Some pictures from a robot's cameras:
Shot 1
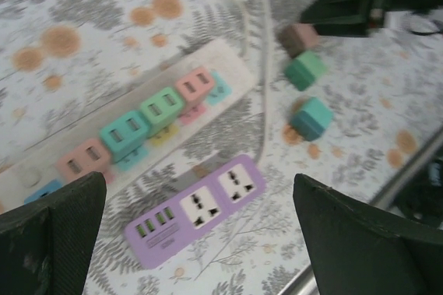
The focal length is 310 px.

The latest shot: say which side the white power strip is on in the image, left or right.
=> left
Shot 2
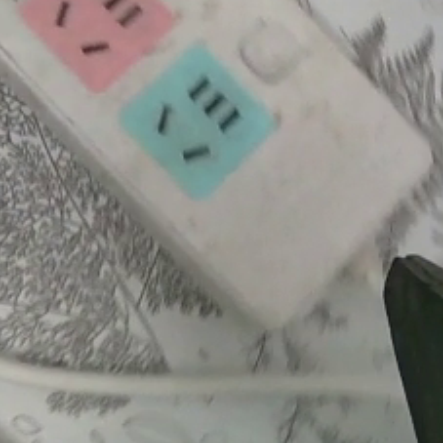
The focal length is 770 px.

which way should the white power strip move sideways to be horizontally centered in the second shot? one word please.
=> left
